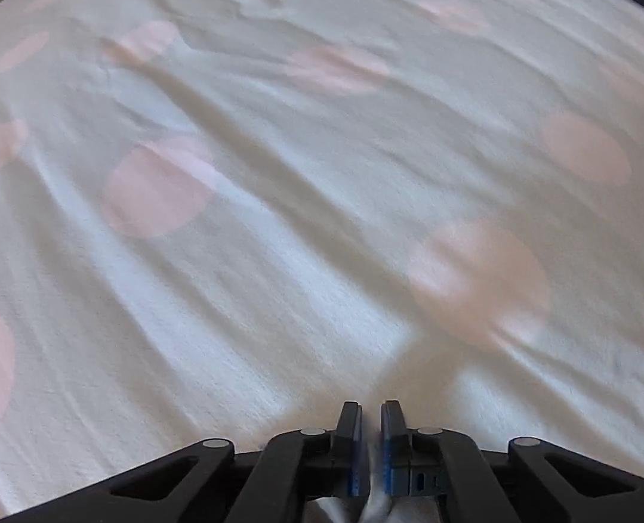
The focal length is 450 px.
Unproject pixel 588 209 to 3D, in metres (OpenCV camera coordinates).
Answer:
(0.150, -0.033, 0.220)

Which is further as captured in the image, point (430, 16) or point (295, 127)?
point (430, 16)

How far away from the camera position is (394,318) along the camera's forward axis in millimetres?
184

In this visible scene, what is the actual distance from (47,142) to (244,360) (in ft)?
0.73

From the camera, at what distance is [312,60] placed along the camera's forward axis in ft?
0.96

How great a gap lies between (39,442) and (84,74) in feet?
0.94

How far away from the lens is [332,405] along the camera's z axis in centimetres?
16.5

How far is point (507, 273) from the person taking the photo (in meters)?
0.20

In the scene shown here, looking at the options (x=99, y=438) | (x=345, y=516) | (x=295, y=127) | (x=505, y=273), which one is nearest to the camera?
(x=345, y=516)

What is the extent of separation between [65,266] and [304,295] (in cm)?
12.7

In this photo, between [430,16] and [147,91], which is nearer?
[147,91]

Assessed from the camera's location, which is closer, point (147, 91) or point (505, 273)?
point (505, 273)

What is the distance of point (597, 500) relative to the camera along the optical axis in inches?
2.14

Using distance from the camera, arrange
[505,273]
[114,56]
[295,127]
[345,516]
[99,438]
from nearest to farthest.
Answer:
[345,516]
[99,438]
[505,273]
[295,127]
[114,56]

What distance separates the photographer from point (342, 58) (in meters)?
0.29

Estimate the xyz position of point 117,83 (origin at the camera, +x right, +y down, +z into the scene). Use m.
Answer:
(-0.157, -0.136, 0.292)

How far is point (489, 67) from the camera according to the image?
29.5 centimetres

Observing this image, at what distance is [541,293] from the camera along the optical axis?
0.19 meters

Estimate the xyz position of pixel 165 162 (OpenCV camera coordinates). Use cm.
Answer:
(-9.0, -5.7, 23.9)

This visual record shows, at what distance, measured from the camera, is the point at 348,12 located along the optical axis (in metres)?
0.34

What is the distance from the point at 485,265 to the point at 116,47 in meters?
0.35

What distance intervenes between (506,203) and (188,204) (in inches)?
6.50

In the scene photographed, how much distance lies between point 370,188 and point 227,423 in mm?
133
